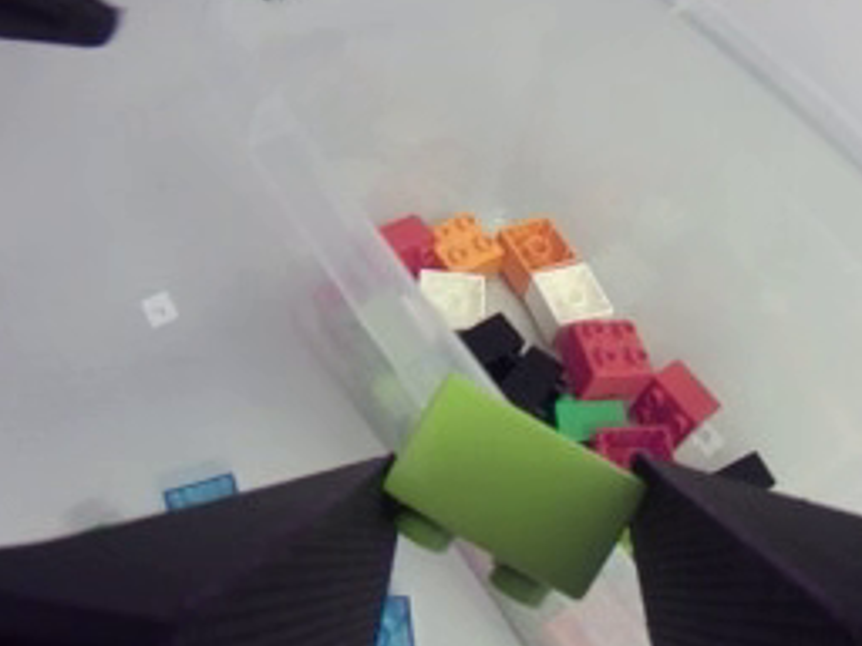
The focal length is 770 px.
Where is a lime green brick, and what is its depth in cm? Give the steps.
Location: (516, 482)
Edge pixels: (408, 433), (606, 561)
Span in the image = sqrt((606 - 408)^2 + (561 - 433)^2) = 236 px
Real span: about 3.2 cm
Depth = focal length * real span / span in the image = 770 * 3.2 / 236 = 10.4 cm
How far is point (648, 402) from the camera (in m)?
0.351
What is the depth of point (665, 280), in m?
0.355
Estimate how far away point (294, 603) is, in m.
0.061
